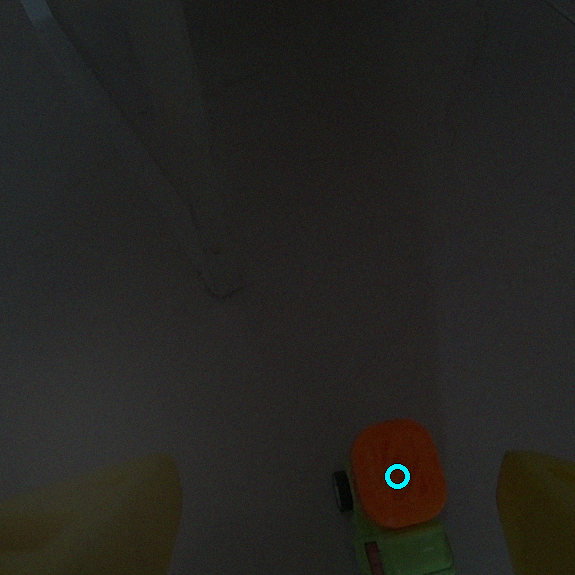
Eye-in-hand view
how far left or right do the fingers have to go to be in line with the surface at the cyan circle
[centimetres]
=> 1.7cm right
